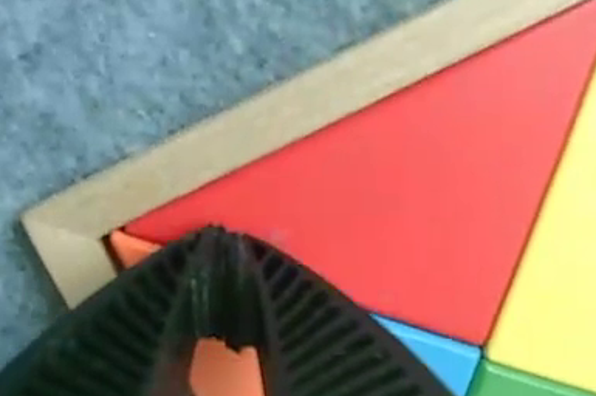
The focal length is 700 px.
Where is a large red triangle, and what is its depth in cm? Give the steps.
Position in the image: (437, 170)
Edge pixels: (371, 106), (484, 339)
Span in pixels = √((484 - 371)² + (339 - 106)²) = 259 px
Physical span ≈ 4.7 cm
Depth = focal length × physical span / span in pixels = 700 × 4.7 / 259 = 12.7 cm
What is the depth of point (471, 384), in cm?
12.9
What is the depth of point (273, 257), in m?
0.112
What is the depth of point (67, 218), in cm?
12.2
